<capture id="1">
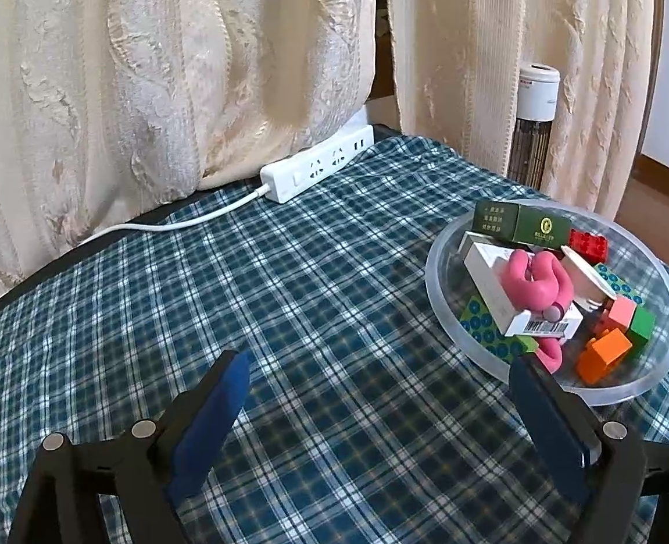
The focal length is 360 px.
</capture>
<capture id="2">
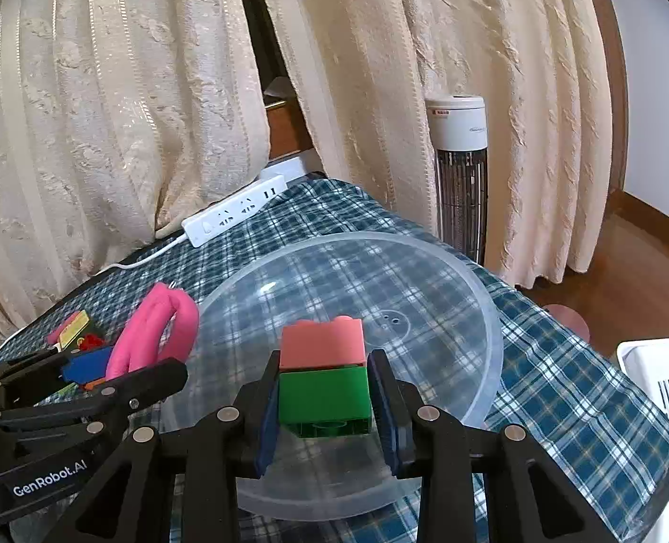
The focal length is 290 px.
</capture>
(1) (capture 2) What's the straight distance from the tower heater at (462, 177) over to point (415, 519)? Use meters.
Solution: The distance is about 0.558 m.
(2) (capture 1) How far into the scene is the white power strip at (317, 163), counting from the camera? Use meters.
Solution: Close to 0.441 m.
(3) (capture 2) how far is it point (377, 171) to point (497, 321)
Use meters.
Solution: Somewhere around 0.435 m.
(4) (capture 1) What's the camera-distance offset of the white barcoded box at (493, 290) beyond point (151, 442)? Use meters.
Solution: 0.154 m.
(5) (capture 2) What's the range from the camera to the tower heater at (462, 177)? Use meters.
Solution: The camera is 0.515 m from the tower heater at (462, 177).
